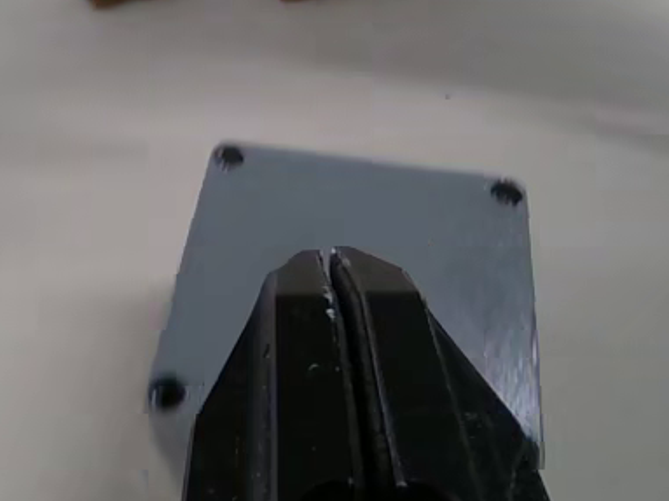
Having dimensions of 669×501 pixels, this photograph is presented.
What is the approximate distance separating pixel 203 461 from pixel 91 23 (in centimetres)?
26.1

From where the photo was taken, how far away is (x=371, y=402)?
0.065 metres

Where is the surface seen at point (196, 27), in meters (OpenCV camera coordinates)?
(-0.058, -0.094, 0.279)

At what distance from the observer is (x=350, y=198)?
0.161 metres

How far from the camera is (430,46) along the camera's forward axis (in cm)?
28.1

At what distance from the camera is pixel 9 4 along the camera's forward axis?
0.923 feet

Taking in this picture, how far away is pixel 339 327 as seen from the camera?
0.073 meters

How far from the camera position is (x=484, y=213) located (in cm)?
16.3

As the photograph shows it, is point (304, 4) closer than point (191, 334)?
No

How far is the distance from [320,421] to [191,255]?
93 millimetres

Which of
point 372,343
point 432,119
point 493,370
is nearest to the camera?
point 372,343

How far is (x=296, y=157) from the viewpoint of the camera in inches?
6.63

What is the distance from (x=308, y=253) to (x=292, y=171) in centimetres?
8.0

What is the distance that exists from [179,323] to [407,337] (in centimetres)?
8.0

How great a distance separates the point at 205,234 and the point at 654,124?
190 mm

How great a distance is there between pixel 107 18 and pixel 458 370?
10.23 inches

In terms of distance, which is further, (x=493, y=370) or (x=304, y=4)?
(x=304, y=4)

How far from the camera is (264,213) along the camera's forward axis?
0.157m

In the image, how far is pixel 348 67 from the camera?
27.1 centimetres

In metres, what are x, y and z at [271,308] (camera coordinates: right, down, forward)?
(-0.007, 0.006, 0.074)

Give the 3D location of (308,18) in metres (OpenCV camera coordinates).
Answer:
(-0.011, -0.098, 0.286)

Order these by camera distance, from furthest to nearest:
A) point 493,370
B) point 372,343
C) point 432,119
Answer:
point 432,119 → point 493,370 → point 372,343
